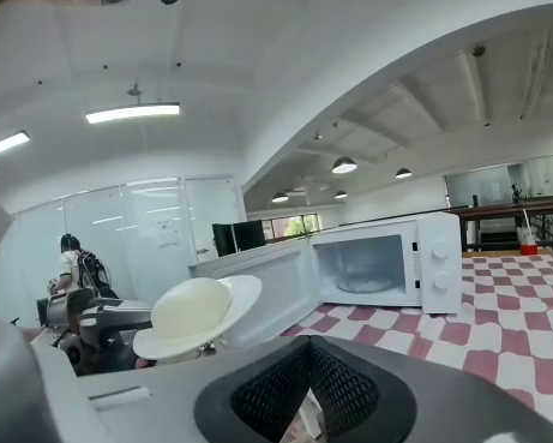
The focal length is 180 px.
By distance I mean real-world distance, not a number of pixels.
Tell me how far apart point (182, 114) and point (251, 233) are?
9.366 ft

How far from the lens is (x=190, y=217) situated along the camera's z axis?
3.273m

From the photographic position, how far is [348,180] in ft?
18.383

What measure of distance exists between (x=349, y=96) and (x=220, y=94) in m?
2.381

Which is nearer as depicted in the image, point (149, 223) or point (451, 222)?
point (451, 222)

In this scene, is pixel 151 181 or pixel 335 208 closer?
pixel 151 181

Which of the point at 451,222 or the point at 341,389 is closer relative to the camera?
the point at 341,389

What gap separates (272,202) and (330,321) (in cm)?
516.8

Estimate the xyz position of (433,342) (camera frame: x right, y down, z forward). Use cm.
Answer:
(31.3, 24.5, 23.3)

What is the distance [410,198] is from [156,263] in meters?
6.528

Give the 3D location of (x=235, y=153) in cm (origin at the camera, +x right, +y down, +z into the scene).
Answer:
(-85.6, -140.3, 371.9)

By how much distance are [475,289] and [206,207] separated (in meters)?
3.672

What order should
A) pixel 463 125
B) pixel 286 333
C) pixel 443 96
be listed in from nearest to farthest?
pixel 286 333 → pixel 443 96 → pixel 463 125

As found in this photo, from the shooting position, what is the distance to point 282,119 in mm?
2340

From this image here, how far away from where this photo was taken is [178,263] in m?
3.098

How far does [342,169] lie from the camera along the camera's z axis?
3543 millimetres

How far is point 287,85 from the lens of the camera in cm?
216.0

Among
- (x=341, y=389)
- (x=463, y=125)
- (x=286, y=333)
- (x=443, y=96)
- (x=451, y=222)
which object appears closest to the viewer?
(x=341, y=389)

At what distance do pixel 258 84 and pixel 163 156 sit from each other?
205.2 centimetres

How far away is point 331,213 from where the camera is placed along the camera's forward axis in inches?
225.98

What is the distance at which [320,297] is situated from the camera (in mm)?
581

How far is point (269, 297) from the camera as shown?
46.9cm

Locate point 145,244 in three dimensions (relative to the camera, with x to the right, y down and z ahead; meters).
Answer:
(-2.262, 0.334, 2.880)
